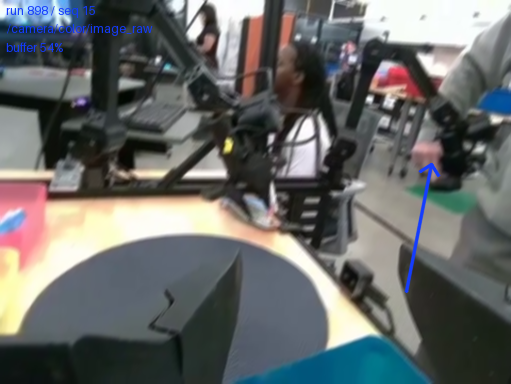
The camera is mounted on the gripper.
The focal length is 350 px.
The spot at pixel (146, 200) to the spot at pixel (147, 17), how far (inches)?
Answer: 14.2
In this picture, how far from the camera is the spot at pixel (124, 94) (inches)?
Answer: 56.5
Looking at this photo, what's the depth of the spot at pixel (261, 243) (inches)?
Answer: 25.7
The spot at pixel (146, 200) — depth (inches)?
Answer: 30.5
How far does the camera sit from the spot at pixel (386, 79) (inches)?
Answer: 145.2
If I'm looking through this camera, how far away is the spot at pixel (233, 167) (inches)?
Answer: 26.3
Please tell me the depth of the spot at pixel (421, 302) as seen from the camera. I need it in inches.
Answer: 3.4
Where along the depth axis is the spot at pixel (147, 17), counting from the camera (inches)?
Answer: 24.4
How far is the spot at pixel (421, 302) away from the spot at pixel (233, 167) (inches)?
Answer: 23.3
